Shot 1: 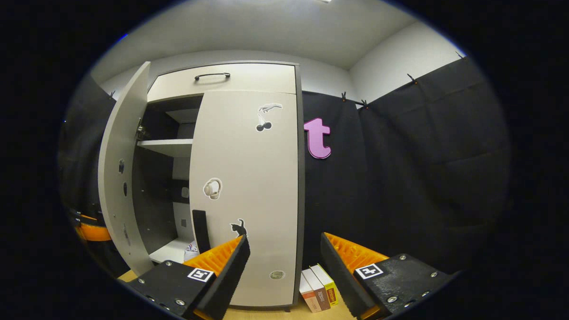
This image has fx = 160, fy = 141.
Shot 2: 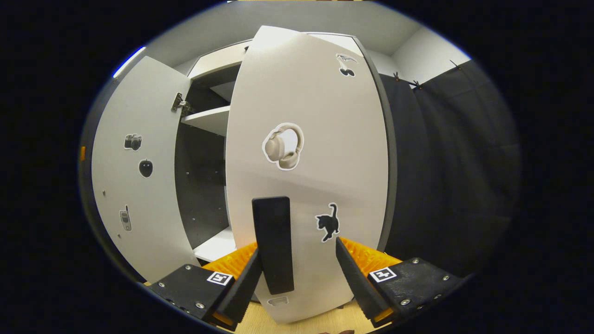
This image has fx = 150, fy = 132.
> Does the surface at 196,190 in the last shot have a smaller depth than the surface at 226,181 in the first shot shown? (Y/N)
N.
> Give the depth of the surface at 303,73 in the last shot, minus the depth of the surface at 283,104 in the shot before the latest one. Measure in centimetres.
-17.4
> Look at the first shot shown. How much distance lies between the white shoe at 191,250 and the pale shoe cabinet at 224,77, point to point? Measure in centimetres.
68.4
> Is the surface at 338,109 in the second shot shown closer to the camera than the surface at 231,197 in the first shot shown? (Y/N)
Y.
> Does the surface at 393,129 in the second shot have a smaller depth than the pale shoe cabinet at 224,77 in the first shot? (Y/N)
Y.
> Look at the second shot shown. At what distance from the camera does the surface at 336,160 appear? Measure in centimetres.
22.1
